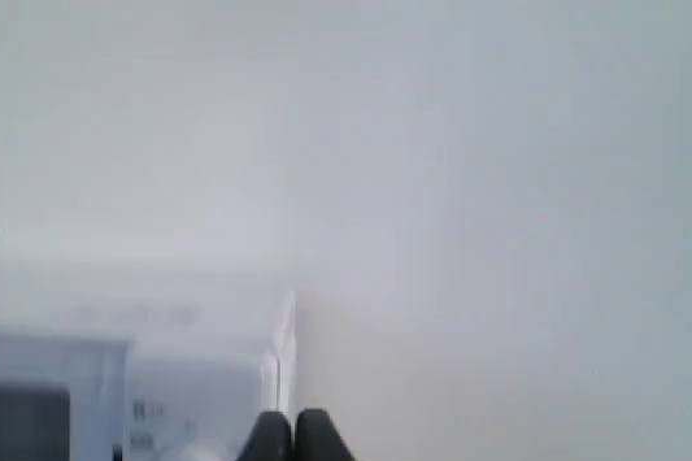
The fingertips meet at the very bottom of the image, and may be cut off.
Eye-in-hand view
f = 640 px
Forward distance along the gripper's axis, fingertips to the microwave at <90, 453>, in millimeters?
194 mm.
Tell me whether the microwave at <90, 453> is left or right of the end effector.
Left.
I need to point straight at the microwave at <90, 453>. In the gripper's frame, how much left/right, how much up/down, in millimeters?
Left by 109 mm / down by 135 mm.
